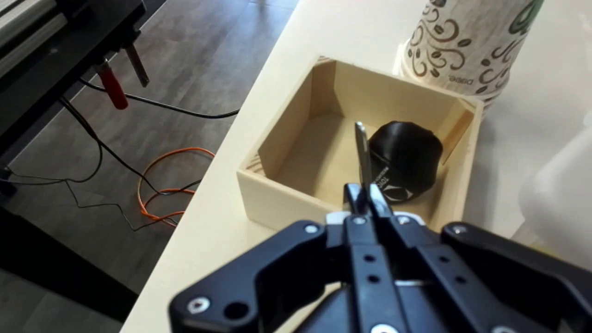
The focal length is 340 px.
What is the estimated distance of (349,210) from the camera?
0.147 metres

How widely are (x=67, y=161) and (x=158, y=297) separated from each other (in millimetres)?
1339

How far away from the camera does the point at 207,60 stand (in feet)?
5.361

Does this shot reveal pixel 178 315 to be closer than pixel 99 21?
Yes

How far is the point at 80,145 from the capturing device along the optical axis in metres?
1.339

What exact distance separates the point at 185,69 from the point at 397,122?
5.049 ft

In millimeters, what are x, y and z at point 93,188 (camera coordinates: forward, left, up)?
(1231, 742, -75)

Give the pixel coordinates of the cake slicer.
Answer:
(363, 155)

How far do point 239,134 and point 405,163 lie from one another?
0.146 m

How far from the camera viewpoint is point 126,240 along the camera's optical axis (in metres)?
1.125

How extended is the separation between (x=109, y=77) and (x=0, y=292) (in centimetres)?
99.0

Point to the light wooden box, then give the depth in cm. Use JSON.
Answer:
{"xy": [286, 204], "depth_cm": 20.2}

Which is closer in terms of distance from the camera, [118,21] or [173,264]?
[173,264]

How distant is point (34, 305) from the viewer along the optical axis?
102.9 cm

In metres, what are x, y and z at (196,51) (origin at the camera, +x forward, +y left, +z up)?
(1.668, 0.502, 0.573)

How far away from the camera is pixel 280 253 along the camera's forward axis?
0.106 m

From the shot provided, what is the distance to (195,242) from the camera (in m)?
0.242

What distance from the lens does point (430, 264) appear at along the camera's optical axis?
0.309ft

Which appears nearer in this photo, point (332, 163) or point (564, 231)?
point (564, 231)
